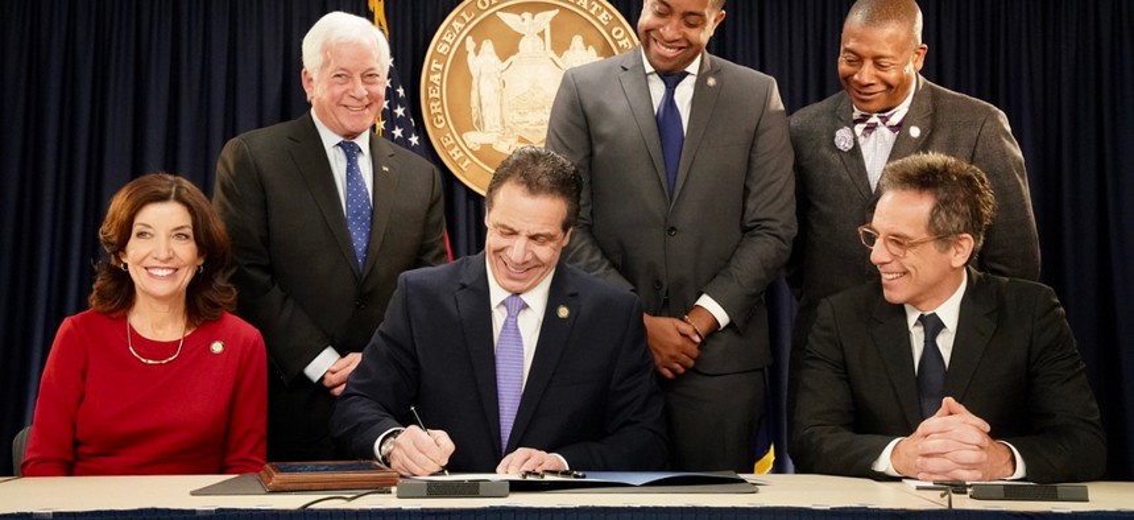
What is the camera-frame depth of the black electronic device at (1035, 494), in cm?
245.5
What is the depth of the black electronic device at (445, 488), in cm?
242.4
